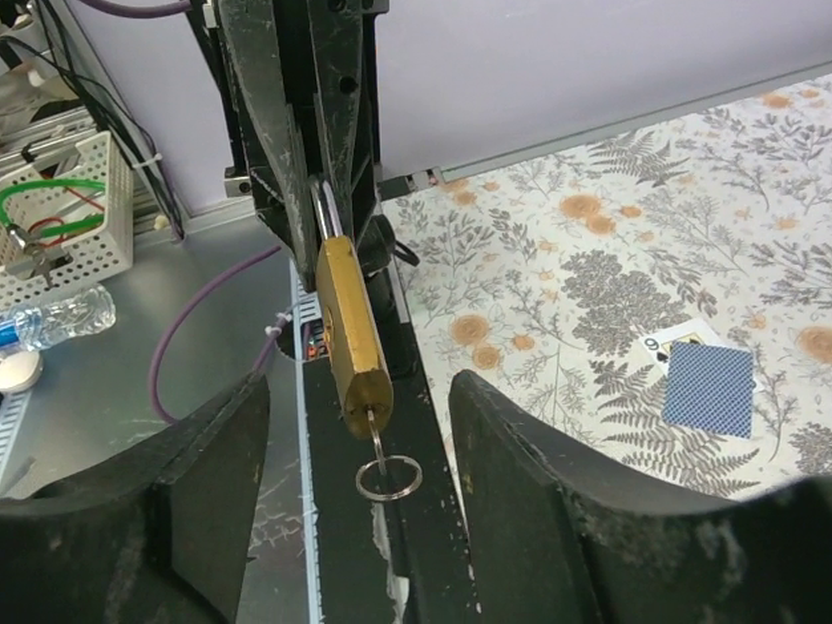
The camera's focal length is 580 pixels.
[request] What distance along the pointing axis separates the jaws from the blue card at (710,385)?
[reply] Something like 180mm.
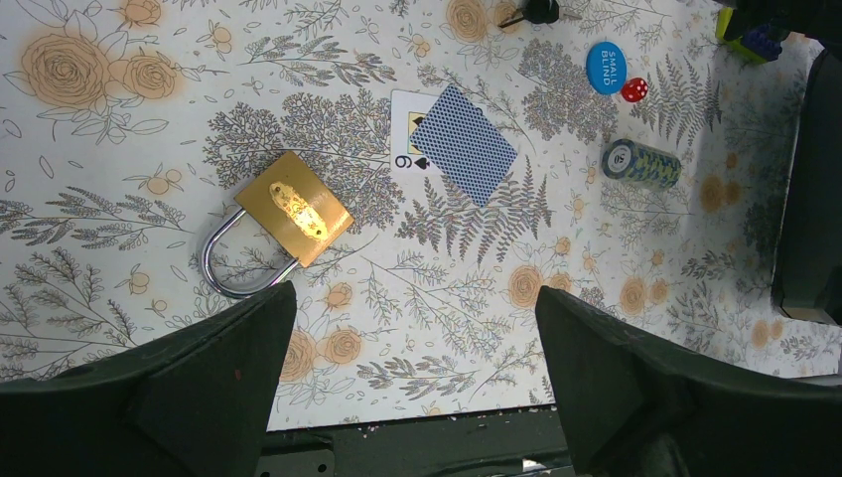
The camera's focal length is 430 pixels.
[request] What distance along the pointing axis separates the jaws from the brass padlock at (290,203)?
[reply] Something like 121mm.
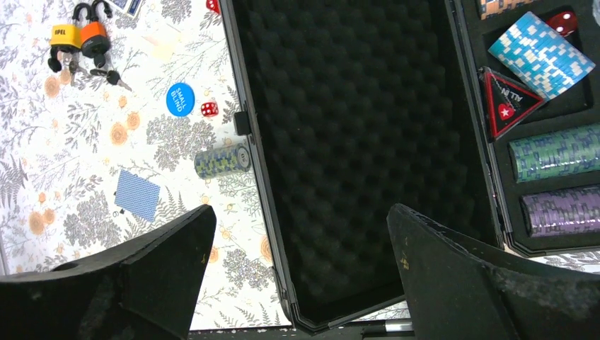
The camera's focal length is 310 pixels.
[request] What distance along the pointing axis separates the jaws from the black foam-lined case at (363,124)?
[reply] Something like 129mm.
